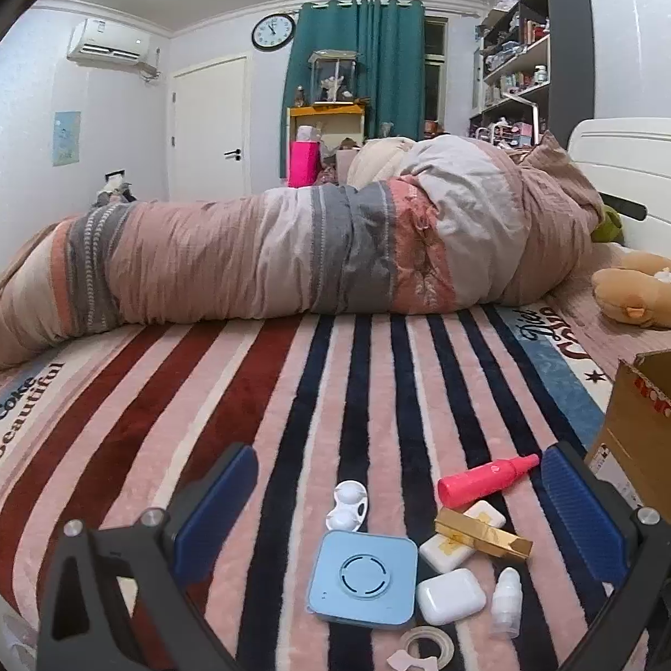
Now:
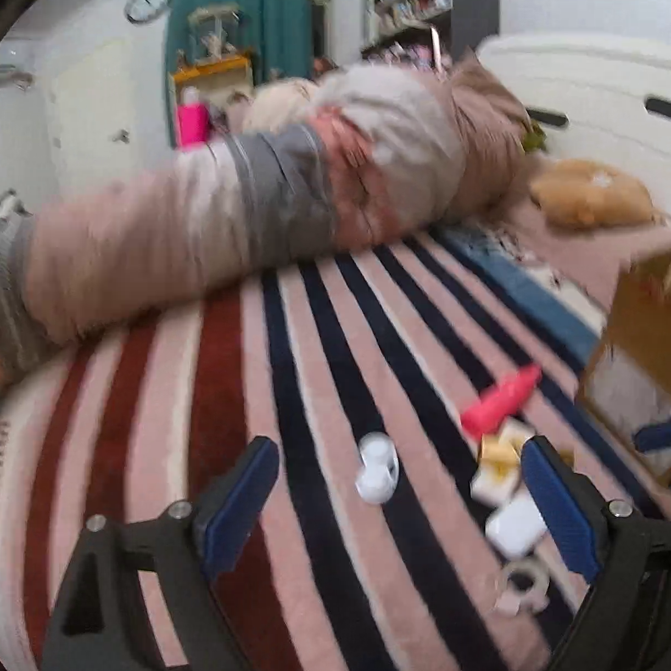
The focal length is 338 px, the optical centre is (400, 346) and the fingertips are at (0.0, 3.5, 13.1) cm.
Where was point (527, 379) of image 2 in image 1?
[521, 464]
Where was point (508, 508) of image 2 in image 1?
[447, 576]
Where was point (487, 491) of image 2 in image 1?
[433, 554]
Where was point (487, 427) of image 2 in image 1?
[459, 499]
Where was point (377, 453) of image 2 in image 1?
[348, 495]
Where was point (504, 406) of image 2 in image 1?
[485, 484]
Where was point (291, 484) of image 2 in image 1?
[266, 496]
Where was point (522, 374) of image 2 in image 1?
[518, 458]
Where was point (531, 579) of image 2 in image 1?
[438, 647]
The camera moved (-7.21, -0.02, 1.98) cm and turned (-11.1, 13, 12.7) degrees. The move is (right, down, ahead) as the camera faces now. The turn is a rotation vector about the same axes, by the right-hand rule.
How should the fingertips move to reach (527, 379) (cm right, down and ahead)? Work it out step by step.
Match in image 1: (521, 464)
Lens distortion: significant, but it mostly cancels in the depth
Without the rotation = (521, 464) rotated by (11.1, -13, -12.7) degrees = (451, 372)
Disparity in x = 451 - 527 = -76 px
Pixels from centre = 451 - 400 = 51 px
Depth = (focal length * move right - pixels from centre * move ahead) / disparity = (338 * (-7.21) - 51 * 1.98) / (-76) = (-2436.98 - 100.98) / (-76) = -2537.96 / (-76) = 33.4 cm
Right of the camera: about 13.4 cm
Down from the camera: about 3.4 cm
From the fingertips = (right, down, depth) - fingertips = (13.4, 3.4, 33.4) - (0.0, 3.5, 13.1) = (13.4, -0.1, 20.3) cm
If I closed now, would that point be between the fingertips? no
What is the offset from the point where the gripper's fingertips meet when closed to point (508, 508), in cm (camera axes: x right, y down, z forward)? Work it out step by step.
Match in image 1: (447, 576)
Lens distortion: significant, but it mostly cancels in the depth
Without the rotation = (447, 576) rotated by (11.1, -13, -12.7) degrees = (407, 482)
Disparity in x = 407 - 508 = -101 px
Pixels from centre = 407 - 400 = 7 px
Depth = (focal length * move right - pixels from centre * move ahead) / disparity = (338 * (-7.21) - 7 * 1.98) / (-101) = (-2436.98 - 13.86) / (-101) = -2450.84 / (-101) = 24.3 cm
Right of the camera: about 8.9 cm
Down from the camera: about 13.2 cm
From the fingertips = (right, down, depth) - fingertips = (8.9, 13.2, 24.3) - (0.0, 3.5, 13.1) = (8.9, 9.7, 11.2) cm
If I closed now, would that point be between the fingertips? no
